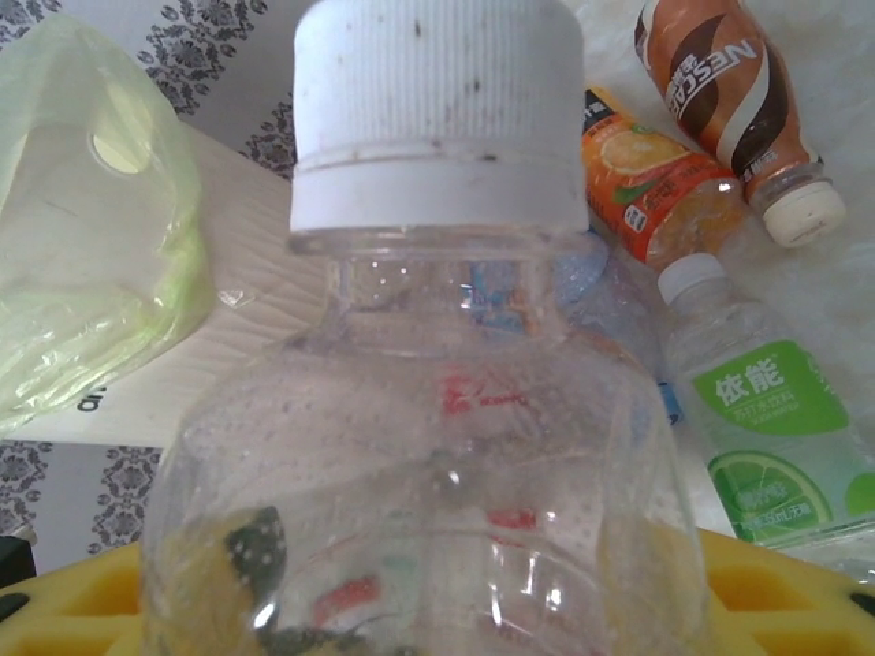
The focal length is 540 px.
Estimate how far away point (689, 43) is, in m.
0.285
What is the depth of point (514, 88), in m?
0.077
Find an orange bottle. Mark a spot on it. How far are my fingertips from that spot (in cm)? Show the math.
Where the fingertips would meet: pixel (441, 536), depth ≈ 9.3 cm
Orange bottle: pixel (663, 197), depth ≈ 27.1 cm
Ahead = object depth - fingertip depth = 27.1 - 9.3 = 17.8 cm
Right of the fingertips ≈ 11.4 cm
Down from the fingertips ≈ -10.4 cm
Distance = √(ahead² + right² + down²) = √(17.8² + 11.4² + (-10.4)²) = 23.6 cm
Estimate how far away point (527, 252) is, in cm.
8.3
